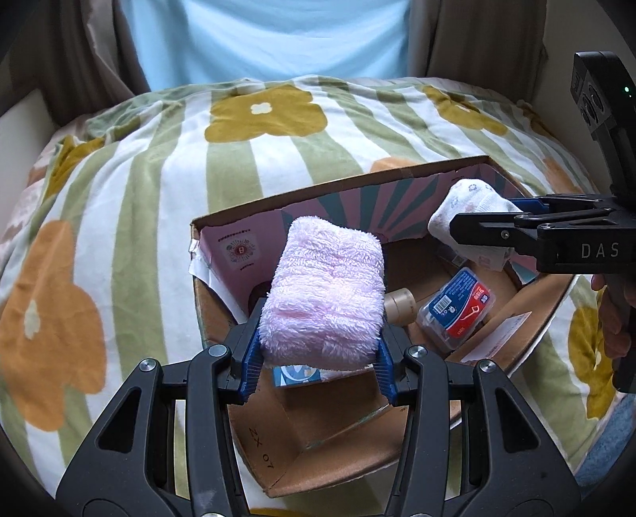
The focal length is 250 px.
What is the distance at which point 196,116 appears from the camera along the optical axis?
0.459 metres

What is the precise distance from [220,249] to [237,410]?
0.117m

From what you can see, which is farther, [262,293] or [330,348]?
[262,293]

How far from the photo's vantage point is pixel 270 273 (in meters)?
0.219

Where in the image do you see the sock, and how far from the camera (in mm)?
(465, 205), 141 mm

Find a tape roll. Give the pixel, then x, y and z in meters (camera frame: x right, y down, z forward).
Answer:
(402, 306), at (0.071, 0.053, 0.195)

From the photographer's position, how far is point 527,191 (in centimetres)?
19.1

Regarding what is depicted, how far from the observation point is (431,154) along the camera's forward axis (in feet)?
1.271

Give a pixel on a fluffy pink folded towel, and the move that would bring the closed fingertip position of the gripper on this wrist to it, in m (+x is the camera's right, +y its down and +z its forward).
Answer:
(324, 290), offset (0.003, -0.016, -0.030)

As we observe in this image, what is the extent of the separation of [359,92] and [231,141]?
381 millimetres

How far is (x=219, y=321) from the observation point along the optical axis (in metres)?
0.134

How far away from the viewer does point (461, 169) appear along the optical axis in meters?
0.220

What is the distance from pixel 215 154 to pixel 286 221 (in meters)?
0.234

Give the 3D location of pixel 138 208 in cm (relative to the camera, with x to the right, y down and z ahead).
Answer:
(-22.9, -4.6, 25.0)

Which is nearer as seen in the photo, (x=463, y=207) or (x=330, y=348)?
(x=330, y=348)

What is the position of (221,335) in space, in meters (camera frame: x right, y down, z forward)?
(-0.056, 0.053, 0.127)

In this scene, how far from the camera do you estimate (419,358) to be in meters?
0.072

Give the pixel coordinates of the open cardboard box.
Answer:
[278, 207]

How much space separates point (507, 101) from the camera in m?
0.697

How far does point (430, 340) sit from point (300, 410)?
0.131m

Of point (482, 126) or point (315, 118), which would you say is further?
point (482, 126)

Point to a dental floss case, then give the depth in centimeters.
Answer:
(457,310), 19.4 centimeters
